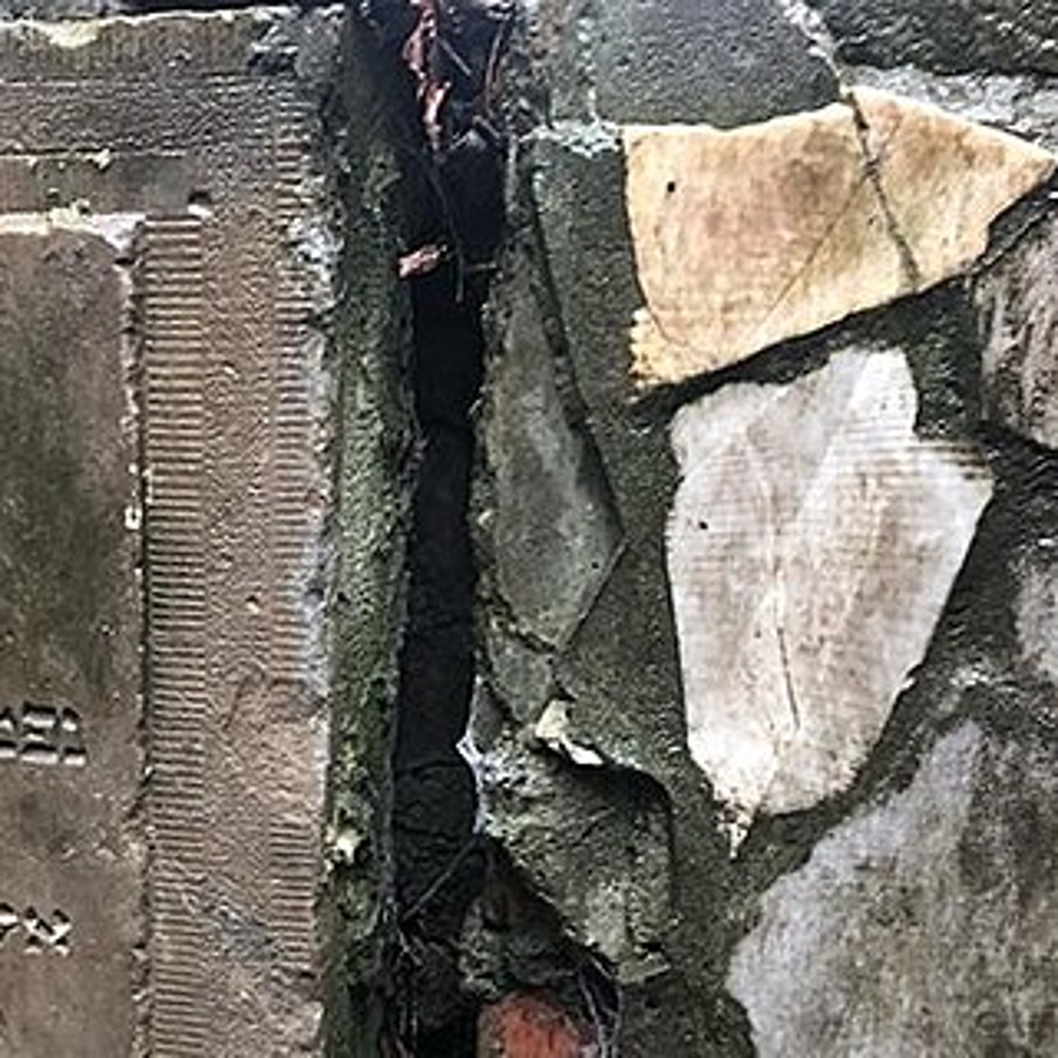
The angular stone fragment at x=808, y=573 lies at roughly 175.6 cm from the camera.
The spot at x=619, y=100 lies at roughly 176.1 cm from the camera.
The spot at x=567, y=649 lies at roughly 183.5 cm from the camera.
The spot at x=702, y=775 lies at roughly 181.1 cm from the camera.
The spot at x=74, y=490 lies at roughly 187.4 cm from the camera.
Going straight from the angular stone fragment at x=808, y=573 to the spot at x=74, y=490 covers 43.7 cm.
